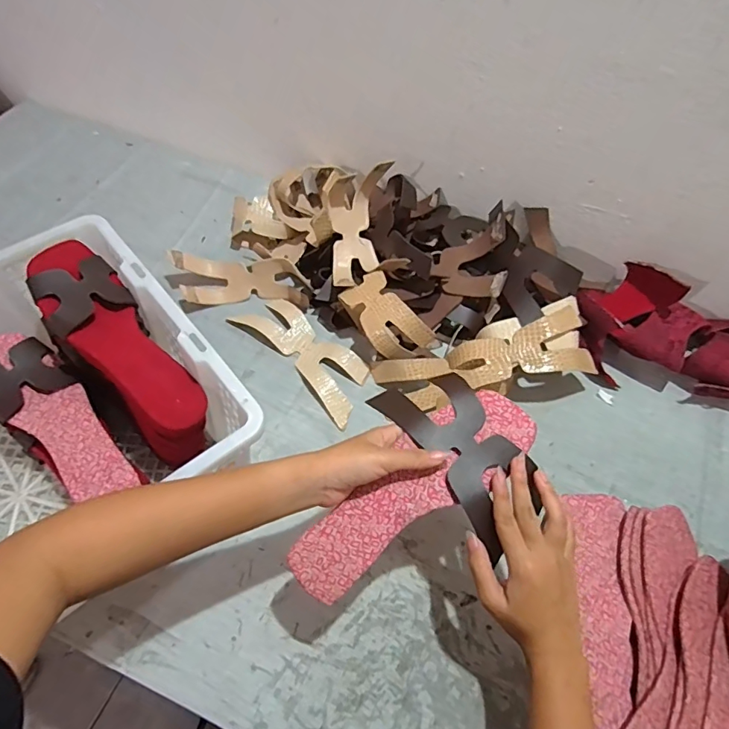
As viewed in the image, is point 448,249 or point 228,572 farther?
point 448,249

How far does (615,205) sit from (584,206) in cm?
3.7

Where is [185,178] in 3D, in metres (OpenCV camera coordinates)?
(-0.301, -0.312, 0.824)

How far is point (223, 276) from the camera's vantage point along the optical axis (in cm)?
69.8

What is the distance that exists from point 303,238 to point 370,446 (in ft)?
1.377

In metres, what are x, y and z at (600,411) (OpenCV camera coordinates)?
(0.303, 0.060, 0.630)

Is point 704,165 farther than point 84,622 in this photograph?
Yes

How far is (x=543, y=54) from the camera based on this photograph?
518 mm

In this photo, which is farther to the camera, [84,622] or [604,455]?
[604,455]

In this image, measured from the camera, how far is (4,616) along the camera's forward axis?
27.0 cm

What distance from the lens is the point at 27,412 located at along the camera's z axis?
0.510 meters

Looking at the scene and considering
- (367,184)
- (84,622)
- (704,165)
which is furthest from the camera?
(367,184)

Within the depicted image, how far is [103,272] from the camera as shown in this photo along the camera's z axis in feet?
1.745

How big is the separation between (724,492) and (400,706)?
44.3 centimetres

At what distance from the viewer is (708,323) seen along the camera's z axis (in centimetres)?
63.6

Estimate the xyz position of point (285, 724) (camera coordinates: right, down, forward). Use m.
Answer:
(-0.073, 0.329, 0.448)

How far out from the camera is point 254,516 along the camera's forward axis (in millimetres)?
384

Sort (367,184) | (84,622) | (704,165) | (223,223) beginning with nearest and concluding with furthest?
(84,622) < (704,165) < (367,184) < (223,223)

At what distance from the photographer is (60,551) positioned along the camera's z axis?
1.040 feet

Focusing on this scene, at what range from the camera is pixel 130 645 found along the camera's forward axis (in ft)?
1.580

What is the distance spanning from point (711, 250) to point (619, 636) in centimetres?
46.8

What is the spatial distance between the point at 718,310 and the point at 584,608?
1.482ft

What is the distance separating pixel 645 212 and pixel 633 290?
0.343ft
